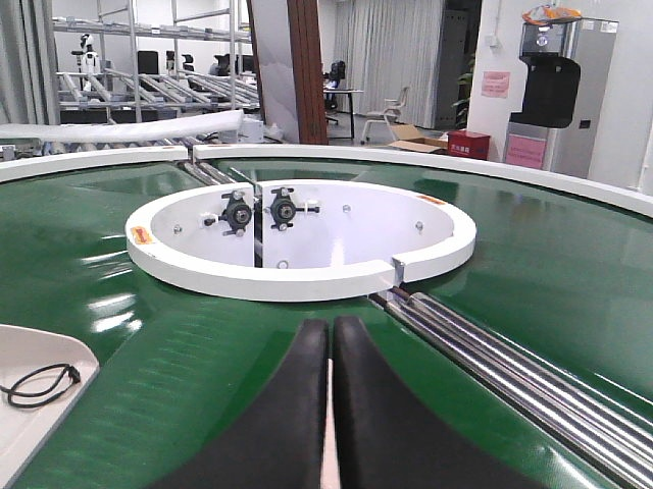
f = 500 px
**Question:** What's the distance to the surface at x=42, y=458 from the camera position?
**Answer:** Around 0.42 m.

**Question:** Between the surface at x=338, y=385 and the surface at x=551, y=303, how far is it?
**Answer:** Around 0.73 m.

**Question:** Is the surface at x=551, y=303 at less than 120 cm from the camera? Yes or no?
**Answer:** Yes.

